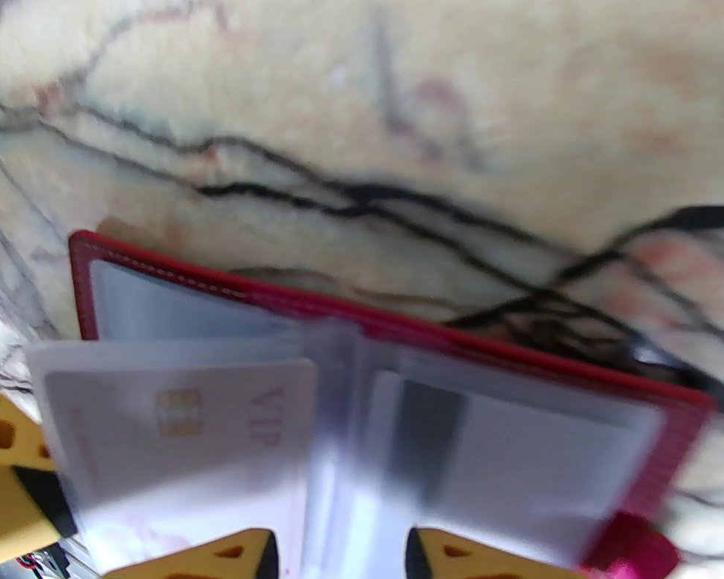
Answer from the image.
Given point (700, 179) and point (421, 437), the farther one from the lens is point (421, 437).
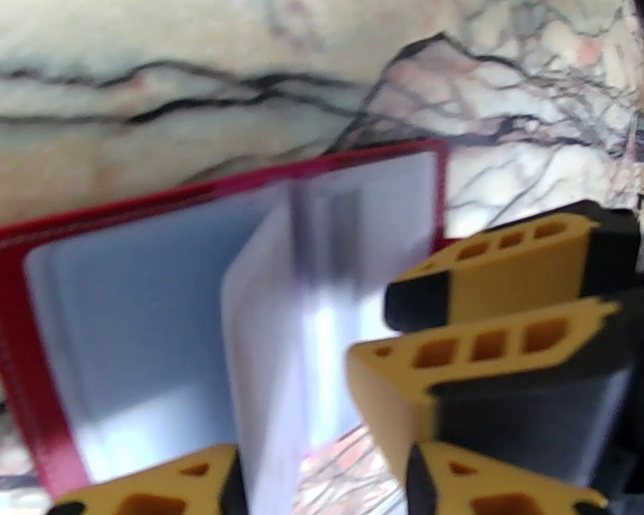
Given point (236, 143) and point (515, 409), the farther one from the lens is point (236, 143).
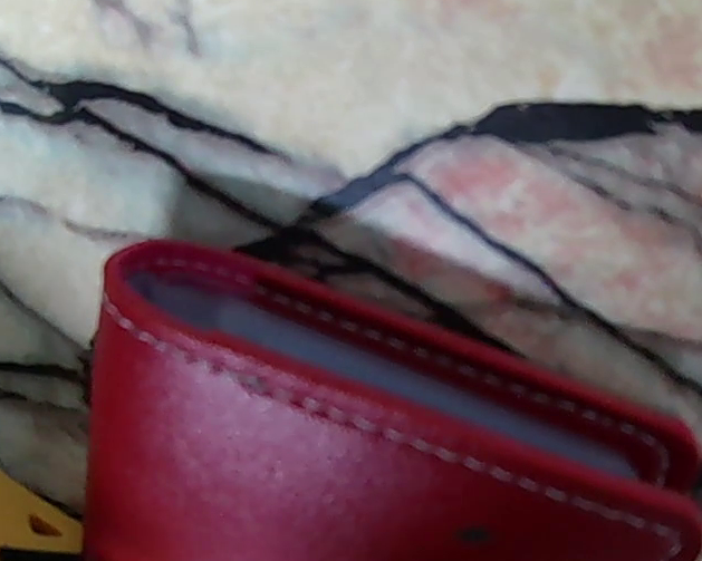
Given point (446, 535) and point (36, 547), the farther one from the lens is point (36, 547).
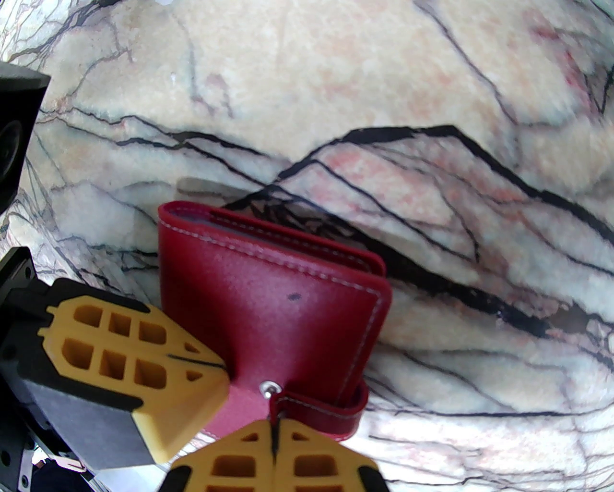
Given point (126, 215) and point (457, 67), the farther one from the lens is point (126, 215).
